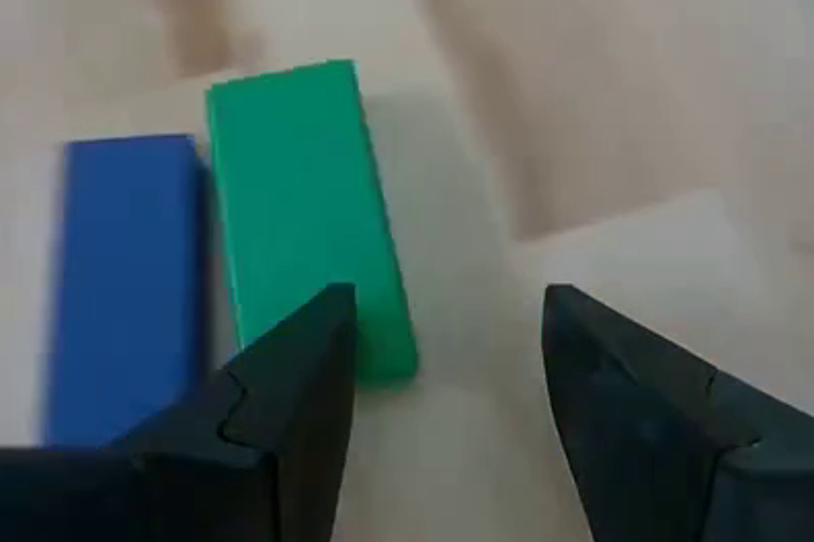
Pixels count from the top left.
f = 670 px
Consider two statements: the green block at pixel (300, 198) is to the right of the blue block at pixel (126, 280), and the green block at pixel (300, 198) is to the left of the blue block at pixel (126, 280). Which statement holds, the second claim or the first claim?

the first claim

If the camera turned toward the blue block at pixel (126, 280) and badly overshot, from which edge of the view would the blue block at pixel (126, 280) leave, right or left?

right

Which is nearer to bumping into the bottom border of the picture: the green block at pixel (300, 198) or the blue block at pixel (126, 280)?

the blue block

